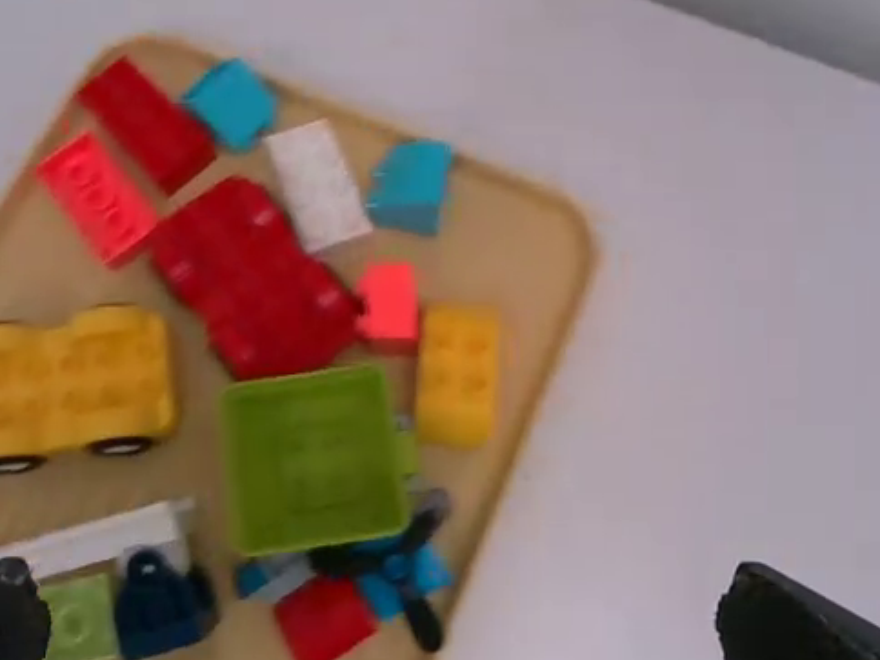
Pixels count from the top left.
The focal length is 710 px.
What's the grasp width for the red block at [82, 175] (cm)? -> Approx. 3.1 cm
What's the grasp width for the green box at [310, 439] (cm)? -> Approx. 6.4 cm
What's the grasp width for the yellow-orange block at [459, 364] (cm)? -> Approx. 3.3 cm
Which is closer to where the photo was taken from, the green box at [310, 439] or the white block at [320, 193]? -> The green box
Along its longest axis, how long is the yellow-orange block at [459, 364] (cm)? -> Approx. 6.0 cm
